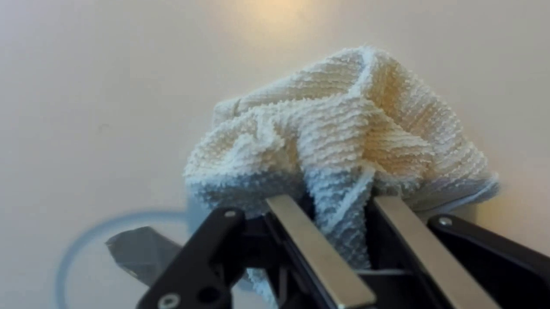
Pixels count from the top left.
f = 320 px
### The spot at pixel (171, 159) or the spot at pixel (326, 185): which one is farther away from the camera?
The spot at pixel (171, 159)

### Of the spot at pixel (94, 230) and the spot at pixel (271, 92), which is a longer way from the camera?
The spot at pixel (94, 230)

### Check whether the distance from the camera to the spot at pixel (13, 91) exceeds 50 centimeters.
No

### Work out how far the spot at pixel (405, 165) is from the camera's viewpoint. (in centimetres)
13.2 centimeters

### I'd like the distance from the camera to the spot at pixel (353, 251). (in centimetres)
12.1 centimeters

